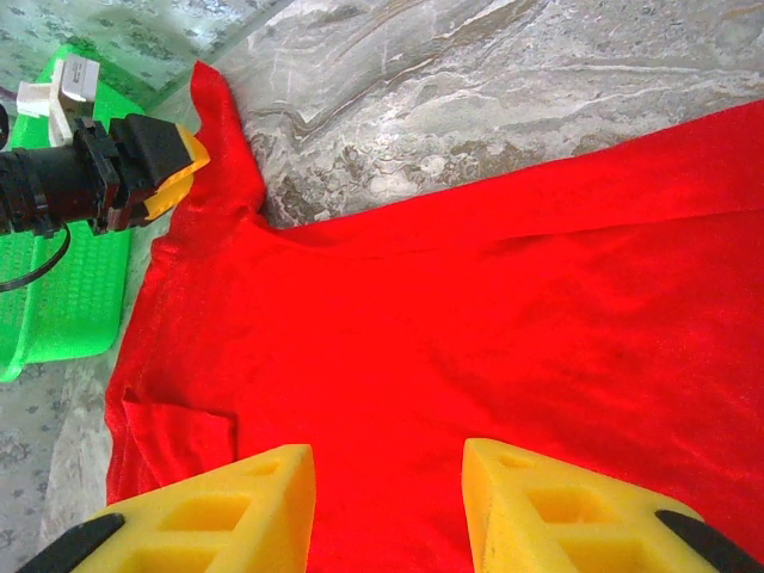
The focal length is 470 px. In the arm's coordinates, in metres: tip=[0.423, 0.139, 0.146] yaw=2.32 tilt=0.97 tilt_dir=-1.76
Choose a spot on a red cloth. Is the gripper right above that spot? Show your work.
Red cloth: at (561, 309)
Where the gripper would land: (594, 441)
Gap right in the picture ~ -0.006 m
Gap up in the picture ~ 0.055 m
Picture right, in the arm's axes = (cos(yaw), sin(yaw)) = (cos(2.32), sin(2.32)) = (-0.681, 0.732)
Picture up, in the arm's axes = (-sin(yaw), cos(yaw)) = (-0.732, -0.681)
Move = gap right * picture right + gap up * picture up = -0.006 * (-0.681, 0.732) + 0.055 * (-0.732, -0.681) = (-0.036, -0.042) m
New position = tip + move = (0.423, 0.139) + (-0.036, -0.042) = (0.387, 0.097) m
Length of the move = sqrt((-0.036)**2 + (-0.042)**2) = 0.055 m
Lined up (within 0.02 m)? 0.055 >= 0.02, so no
